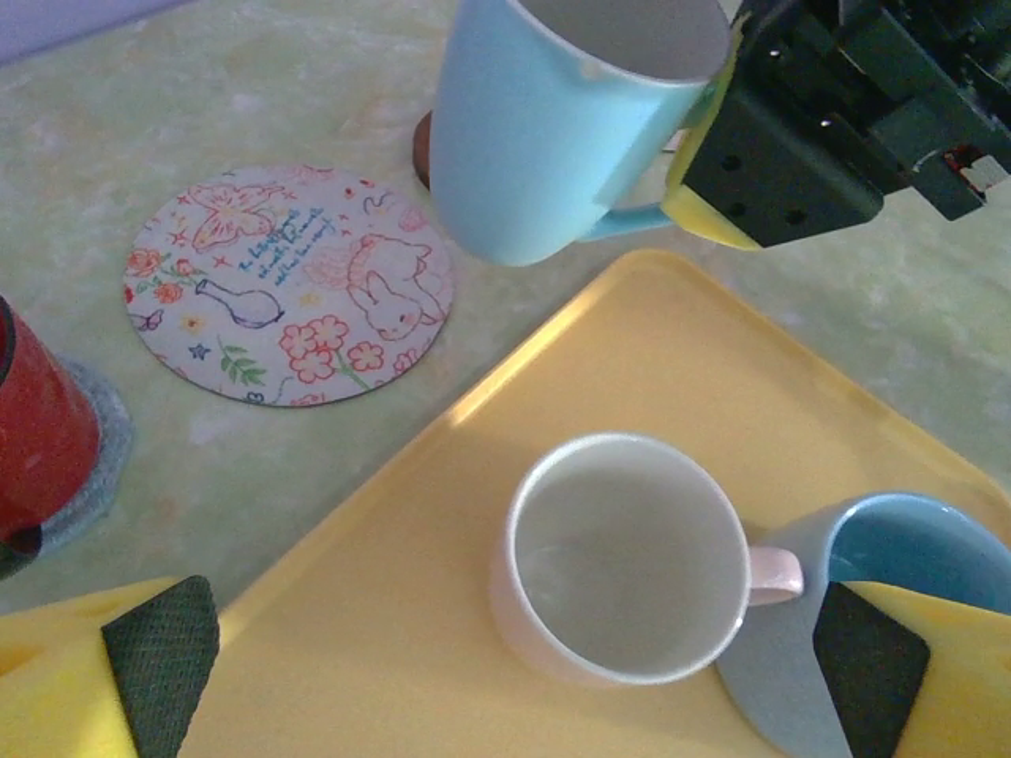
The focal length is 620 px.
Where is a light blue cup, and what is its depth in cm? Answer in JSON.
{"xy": [563, 95], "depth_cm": 16.7}
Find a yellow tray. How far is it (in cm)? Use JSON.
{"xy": [364, 651], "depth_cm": 26.3}
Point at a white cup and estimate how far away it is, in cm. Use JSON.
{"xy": [626, 572], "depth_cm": 27.5}
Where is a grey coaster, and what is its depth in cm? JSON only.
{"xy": [92, 501], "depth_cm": 27.4}
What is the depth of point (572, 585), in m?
0.285
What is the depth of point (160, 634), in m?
0.085
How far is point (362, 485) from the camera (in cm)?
28.8
